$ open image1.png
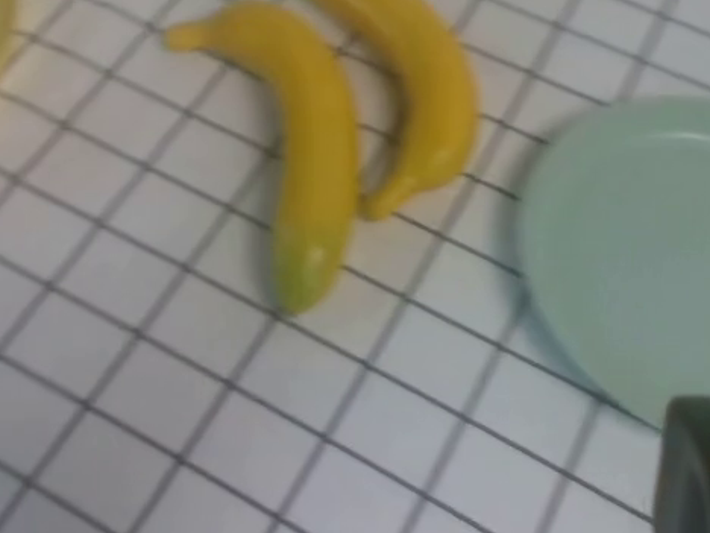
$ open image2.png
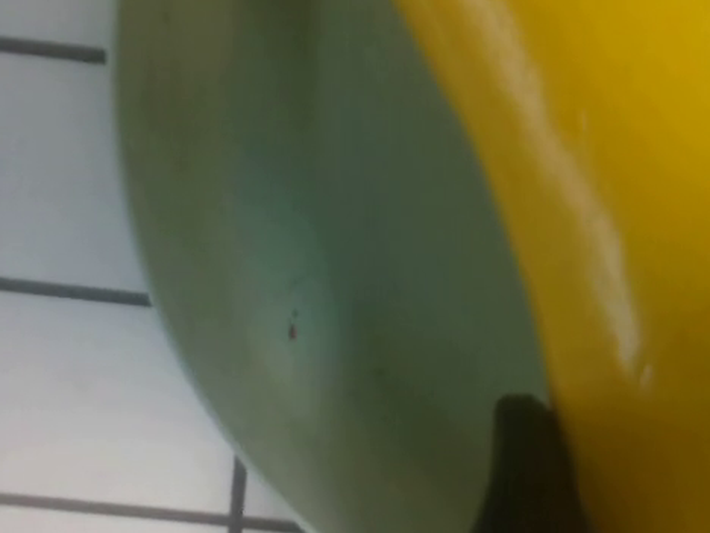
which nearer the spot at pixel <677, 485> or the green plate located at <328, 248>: spot at pixel <677, 485>
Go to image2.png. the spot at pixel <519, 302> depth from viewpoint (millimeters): 154
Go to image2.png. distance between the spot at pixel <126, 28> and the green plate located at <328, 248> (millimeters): 46
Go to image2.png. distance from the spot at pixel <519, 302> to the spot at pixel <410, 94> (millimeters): 39
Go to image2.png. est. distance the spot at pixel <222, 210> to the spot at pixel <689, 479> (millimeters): 85
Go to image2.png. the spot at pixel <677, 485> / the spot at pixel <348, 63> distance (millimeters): 86
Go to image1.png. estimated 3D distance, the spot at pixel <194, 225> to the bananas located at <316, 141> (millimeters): 71
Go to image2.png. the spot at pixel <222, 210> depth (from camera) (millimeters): 148
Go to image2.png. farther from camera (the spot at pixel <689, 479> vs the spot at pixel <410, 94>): spot at pixel <410, 94>
